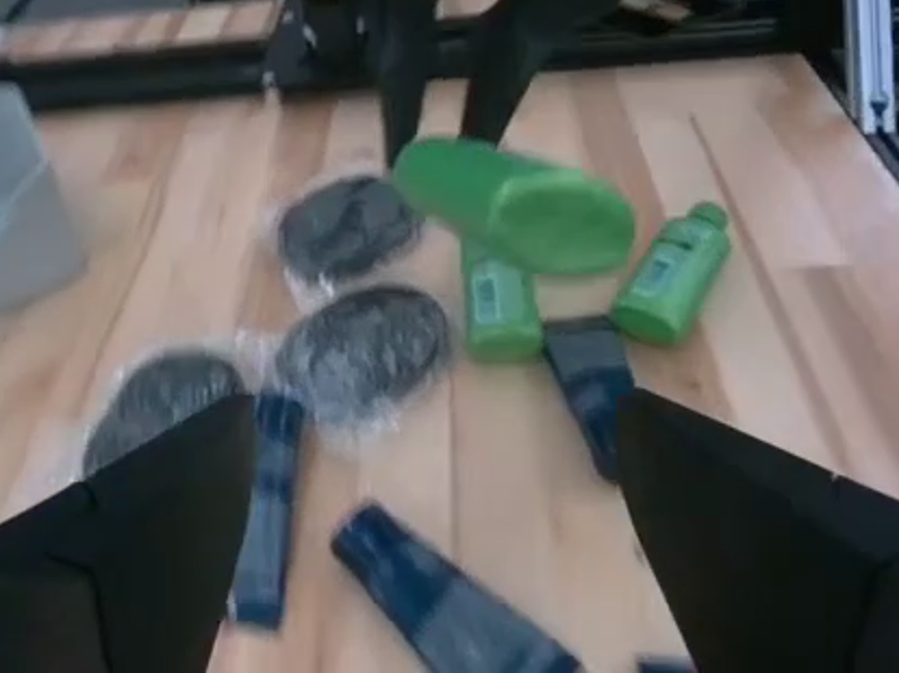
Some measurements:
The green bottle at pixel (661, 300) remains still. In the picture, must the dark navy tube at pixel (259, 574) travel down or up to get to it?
Up.

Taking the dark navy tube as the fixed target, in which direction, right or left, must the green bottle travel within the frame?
Left.

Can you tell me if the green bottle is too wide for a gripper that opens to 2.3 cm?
Yes.

